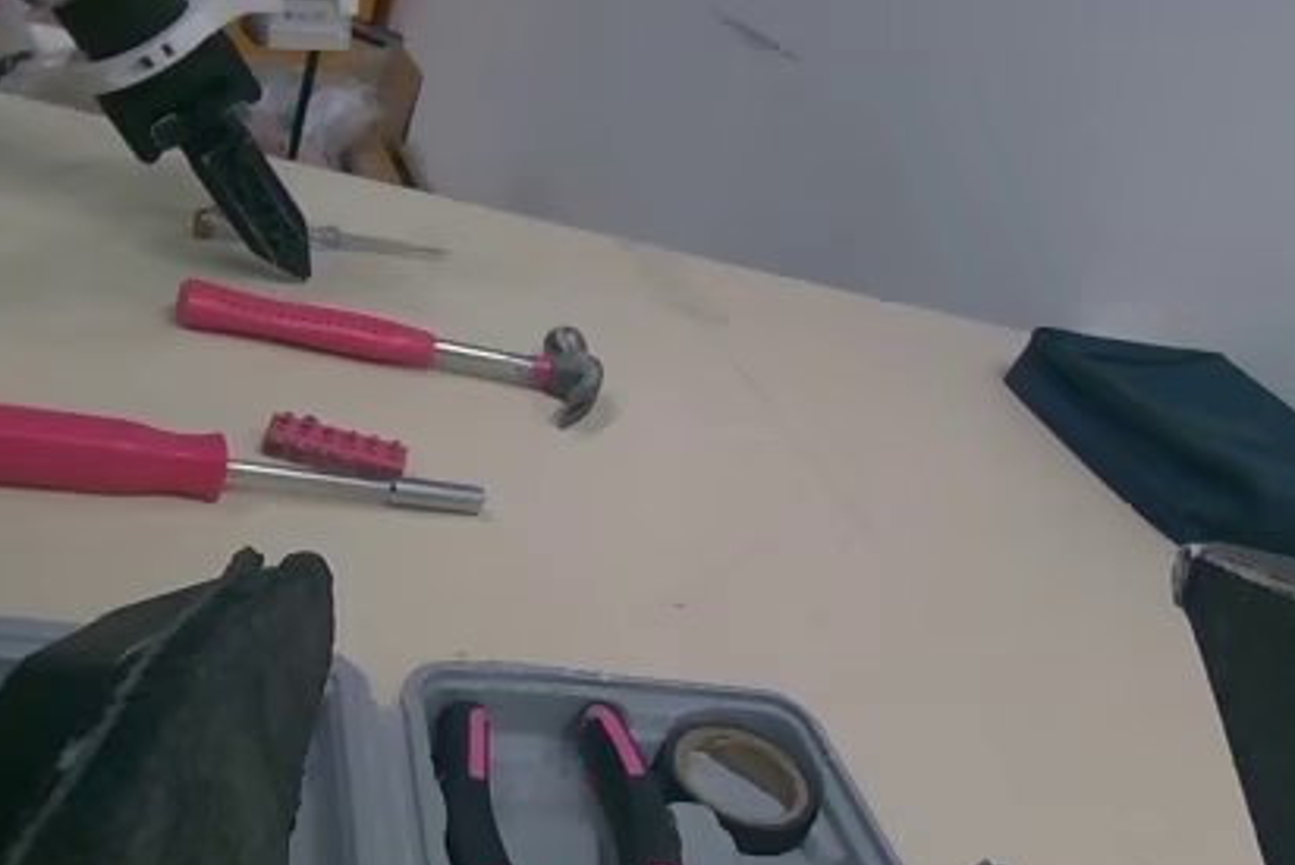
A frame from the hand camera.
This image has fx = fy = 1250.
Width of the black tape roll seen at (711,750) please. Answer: I'd say 4.4 centimeters.
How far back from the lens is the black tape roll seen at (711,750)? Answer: Approximately 33.5 centimeters.
